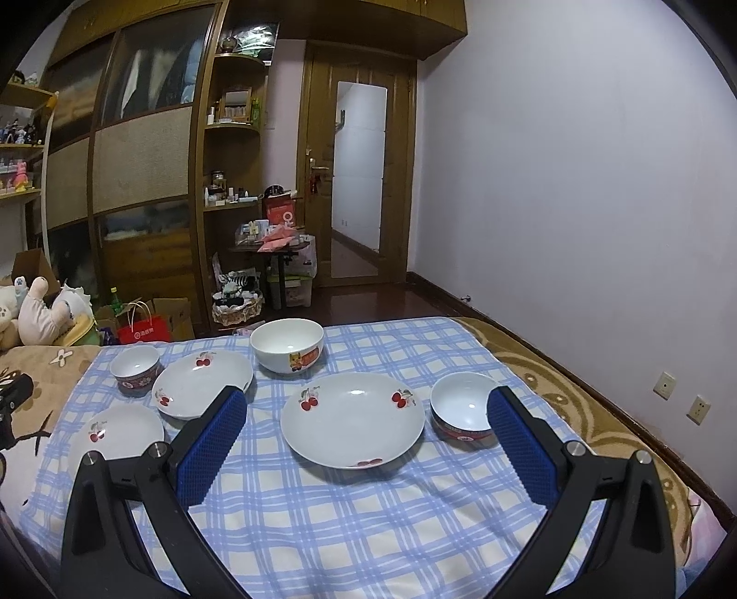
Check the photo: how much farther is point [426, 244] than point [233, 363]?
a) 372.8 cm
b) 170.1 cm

b) 170.1 cm

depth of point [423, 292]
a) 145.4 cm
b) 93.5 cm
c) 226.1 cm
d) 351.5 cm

c) 226.1 cm

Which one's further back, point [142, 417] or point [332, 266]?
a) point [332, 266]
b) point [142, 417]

a) point [332, 266]

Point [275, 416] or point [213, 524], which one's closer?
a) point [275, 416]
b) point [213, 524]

b) point [213, 524]

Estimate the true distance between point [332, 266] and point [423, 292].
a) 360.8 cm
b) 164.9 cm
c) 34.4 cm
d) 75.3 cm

d) 75.3 cm

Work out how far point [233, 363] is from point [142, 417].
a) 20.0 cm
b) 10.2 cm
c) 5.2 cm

a) 20.0 cm

